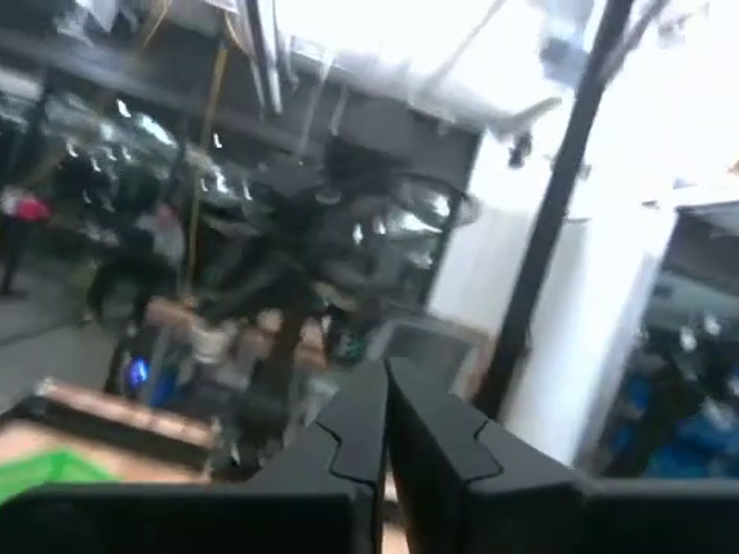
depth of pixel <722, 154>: 3.17 m
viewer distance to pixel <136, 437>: 0.81 m
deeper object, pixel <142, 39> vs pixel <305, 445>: pixel <142, 39>
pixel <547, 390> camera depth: 4.02 m
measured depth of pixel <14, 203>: 3.87 m
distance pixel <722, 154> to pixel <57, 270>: 5.00 m
